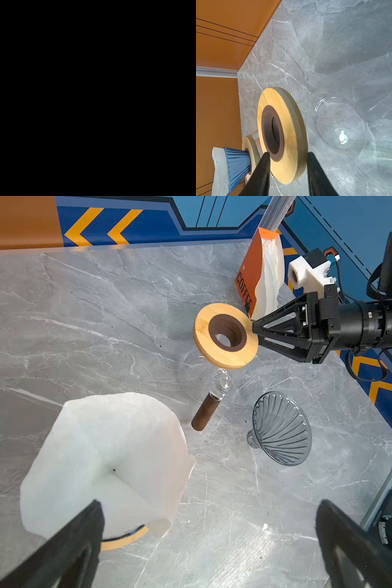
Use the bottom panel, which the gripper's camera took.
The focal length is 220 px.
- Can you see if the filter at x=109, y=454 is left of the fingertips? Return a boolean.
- true
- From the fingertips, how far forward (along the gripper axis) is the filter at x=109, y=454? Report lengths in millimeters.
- about 103 millimeters
